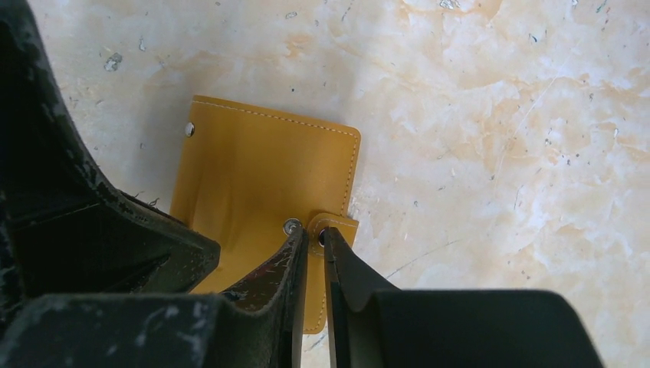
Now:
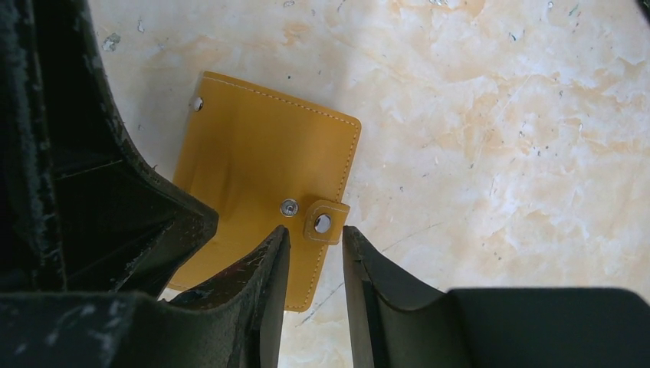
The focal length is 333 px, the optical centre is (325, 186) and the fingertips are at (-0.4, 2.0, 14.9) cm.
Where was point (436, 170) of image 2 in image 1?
[453, 183]
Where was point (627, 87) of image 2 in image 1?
out of view
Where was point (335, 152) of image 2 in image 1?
[339, 166]
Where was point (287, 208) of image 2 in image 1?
[290, 228]
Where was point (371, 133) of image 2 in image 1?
[381, 146]
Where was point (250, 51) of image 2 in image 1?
[252, 65]
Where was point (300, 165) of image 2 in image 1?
[301, 183]
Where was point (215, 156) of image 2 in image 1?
[213, 177]
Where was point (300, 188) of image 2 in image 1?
[302, 205]
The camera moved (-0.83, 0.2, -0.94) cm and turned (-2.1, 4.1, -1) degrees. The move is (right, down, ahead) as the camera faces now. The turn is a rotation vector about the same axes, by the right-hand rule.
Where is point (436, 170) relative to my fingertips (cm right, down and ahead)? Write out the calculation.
Same point in image 1: (453, 183)
Lens distortion: small
Without the rotation = (453, 183) rotated by (2.1, -4.1, 1) degrees = (427, 173)
Shift in x = 427 - 436 = -9 px, too small to triangulate
Depth by eye ~ 20.4 cm
Right of the camera = (x - centre x) * depth / focal length = (436 - 325) * 20.4 / 333 = 6.8 cm
Down from the camera = (y - centre y) * depth / focal length = (170 - 186) * 20.4 / 333 = -1.0 cm
Offset = (right, down, depth) - fingertips = (6.8, -1.0, 20.4) - (-0.4, 2.0, 14.9) = (7.2, -3.0, 5.5) cm
Would the fingertips close on that exact spot? no
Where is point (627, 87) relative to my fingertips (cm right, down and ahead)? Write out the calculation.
Same point in image 1: out of view, so can't triangulate
Depth by eye ~ 23.7 cm
Right of the camera ~ 21.8 cm
Down from the camera ~ -7.1 cm
Offset = (right, down, depth) - fingertips = (21.8, -7.1, 23.7) - (-0.4, 2.0, 14.9) = (22.2, -9.1, 8.8) cm
Would the fingertips close on that exact spot? no
